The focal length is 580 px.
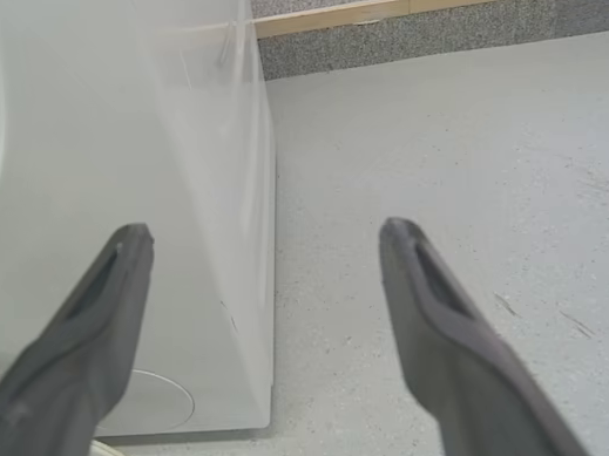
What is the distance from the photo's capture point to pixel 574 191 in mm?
716

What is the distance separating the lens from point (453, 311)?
0.086 meters

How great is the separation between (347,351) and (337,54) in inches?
21.07

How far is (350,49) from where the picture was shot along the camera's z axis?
933 mm

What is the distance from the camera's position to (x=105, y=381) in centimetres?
8.3

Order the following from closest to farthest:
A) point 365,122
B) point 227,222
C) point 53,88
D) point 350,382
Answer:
point 53,88 → point 227,222 → point 350,382 → point 365,122

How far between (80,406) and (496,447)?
0.051 metres

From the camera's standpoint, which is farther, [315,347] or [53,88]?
[315,347]

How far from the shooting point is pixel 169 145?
0.955ft

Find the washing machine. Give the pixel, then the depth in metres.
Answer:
[45, 89], 0.264 metres

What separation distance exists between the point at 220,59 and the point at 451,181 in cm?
41.1

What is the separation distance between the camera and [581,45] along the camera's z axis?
36.76 inches

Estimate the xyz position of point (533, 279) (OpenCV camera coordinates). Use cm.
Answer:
(23.9, 5.3, 63.3)

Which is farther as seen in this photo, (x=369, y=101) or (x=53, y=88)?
(x=369, y=101)

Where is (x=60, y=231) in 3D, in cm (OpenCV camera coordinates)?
(-14.3, 0.2, 33.1)

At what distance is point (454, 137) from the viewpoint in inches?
32.00

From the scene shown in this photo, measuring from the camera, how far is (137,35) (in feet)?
0.811

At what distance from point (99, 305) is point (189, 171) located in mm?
228
